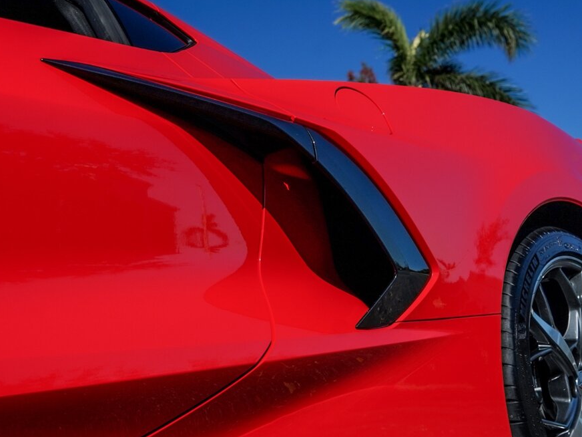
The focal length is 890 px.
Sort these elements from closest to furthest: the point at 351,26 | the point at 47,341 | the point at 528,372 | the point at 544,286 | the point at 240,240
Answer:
the point at 47,341 < the point at 240,240 < the point at 528,372 < the point at 544,286 < the point at 351,26

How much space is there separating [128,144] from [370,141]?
517 millimetres

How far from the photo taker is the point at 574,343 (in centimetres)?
216

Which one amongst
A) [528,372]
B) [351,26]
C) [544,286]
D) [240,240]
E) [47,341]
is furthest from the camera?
[351,26]

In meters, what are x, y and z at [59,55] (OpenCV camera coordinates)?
(-0.39, -0.28, 1.52)

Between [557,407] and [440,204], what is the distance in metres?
0.60

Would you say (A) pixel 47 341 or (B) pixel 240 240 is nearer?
(A) pixel 47 341

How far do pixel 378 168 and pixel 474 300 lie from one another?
13.1 inches

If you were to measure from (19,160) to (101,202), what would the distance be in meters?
0.14

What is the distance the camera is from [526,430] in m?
1.81

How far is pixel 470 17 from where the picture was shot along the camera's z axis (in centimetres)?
1493

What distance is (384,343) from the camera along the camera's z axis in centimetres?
161

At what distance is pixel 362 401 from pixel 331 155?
1.54 feet

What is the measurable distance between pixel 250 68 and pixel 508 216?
2.17ft

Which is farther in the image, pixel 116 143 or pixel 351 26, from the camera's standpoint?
pixel 351 26

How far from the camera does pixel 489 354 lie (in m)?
1.78

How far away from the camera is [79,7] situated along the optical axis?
6.19 feet

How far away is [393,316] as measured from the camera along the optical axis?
165 centimetres

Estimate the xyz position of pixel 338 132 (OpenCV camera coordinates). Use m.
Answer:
(0.09, -0.17, 1.73)

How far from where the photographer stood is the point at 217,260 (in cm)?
152

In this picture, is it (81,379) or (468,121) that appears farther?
(468,121)

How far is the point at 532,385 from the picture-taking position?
1860 millimetres

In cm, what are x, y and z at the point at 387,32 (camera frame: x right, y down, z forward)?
(166, -320, 1544)
